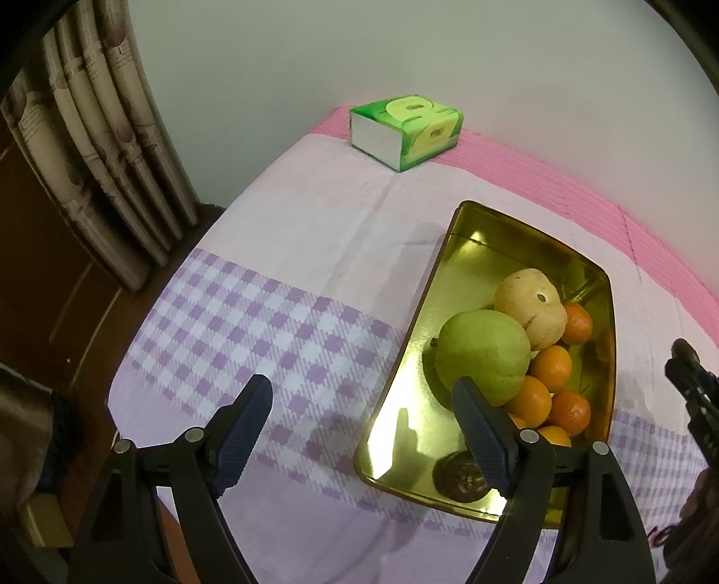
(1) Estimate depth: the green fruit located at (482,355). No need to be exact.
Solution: 6 in.
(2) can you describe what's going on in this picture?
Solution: a gripper is reaching over a table covered with a pink, white and purple checked cloth. there's a shiny gold tray holding various fruits, and a green box sits near the wall. a patterned curtain hangs off to the left.
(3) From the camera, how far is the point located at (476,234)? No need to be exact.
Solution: Around 10 in.
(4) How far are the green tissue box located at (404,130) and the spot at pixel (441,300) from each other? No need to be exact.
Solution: Close to 8 in.
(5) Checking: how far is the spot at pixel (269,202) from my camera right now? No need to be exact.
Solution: Around 11 in.
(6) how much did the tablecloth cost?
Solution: can't tell from a photo
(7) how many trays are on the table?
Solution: there's just one tray.
